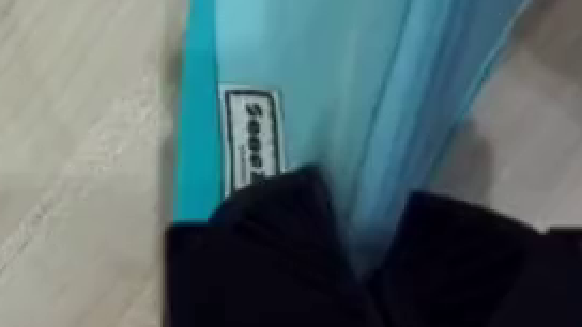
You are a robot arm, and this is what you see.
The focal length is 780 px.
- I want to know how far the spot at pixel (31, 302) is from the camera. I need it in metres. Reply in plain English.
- I'd estimate 0.259 meters.
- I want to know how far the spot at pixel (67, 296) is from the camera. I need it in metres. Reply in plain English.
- I'd estimate 0.261 meters.
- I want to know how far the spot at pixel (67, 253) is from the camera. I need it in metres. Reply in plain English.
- I'd estimate 0.258 meters.
